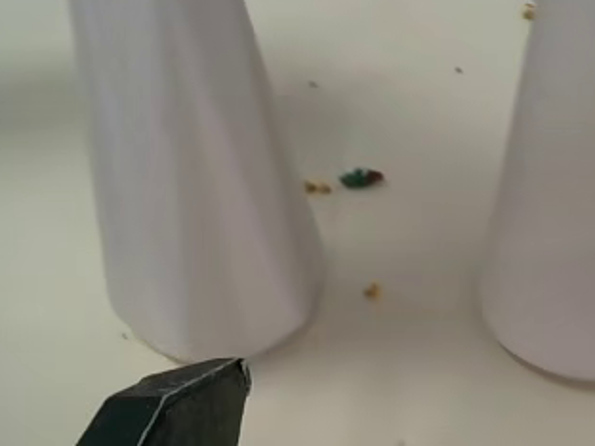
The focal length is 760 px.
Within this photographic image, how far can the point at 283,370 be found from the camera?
0.28m

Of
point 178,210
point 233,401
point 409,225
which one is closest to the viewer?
point 233,401

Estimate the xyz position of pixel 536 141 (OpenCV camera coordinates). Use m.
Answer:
(0.075, -0.026, 0.233)

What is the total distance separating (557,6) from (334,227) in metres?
0.16

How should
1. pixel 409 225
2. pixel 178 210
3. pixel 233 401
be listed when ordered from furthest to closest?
pixel 409 225 → pixel 178 210 → pixel 233 401

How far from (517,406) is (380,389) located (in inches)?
1.95

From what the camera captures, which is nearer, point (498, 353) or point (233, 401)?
point (233, 401)

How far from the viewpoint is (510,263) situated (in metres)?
0.26

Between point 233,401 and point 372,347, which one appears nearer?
point 233,401

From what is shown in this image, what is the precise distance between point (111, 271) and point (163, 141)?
0.215 ft

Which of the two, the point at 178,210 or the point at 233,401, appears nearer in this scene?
the point at 233,401

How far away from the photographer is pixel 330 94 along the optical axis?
45.9 cm

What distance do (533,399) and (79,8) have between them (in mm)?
190

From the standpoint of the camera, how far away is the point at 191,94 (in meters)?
0.24

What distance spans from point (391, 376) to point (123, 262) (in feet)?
0.34

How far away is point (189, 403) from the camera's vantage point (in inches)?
3.17

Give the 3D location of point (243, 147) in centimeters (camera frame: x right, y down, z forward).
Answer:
(-1.6, -2.3, 24.4)

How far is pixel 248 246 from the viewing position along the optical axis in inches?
10.22

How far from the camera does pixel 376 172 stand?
382 millimetres

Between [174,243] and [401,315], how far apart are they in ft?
0.30

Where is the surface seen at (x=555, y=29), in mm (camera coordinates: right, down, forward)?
(74, -56, 216)

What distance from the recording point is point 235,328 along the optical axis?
10.89 inches

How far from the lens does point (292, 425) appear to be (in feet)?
0.85
